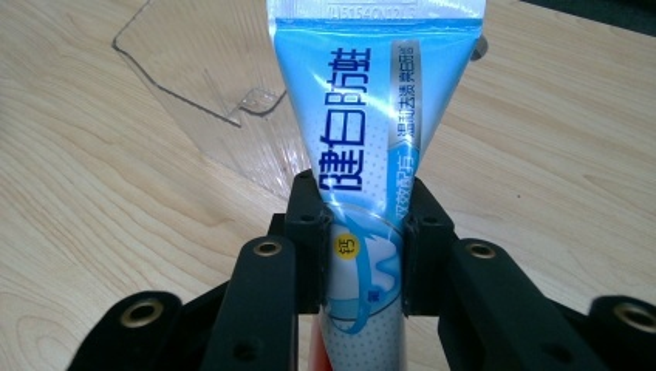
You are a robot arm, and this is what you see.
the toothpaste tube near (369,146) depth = 0.08 m
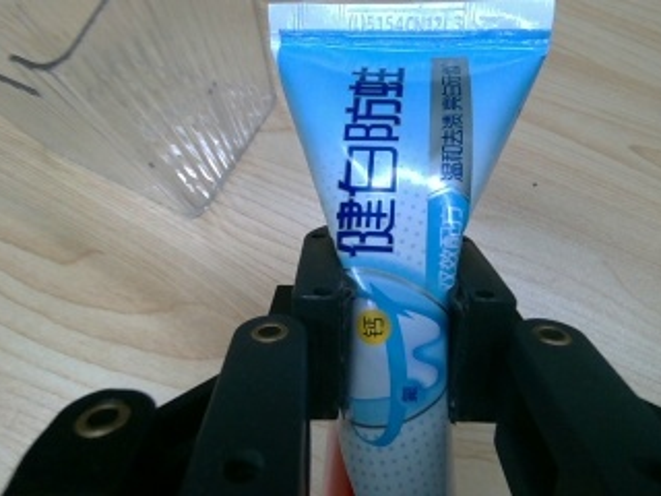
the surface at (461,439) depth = 0.17 m
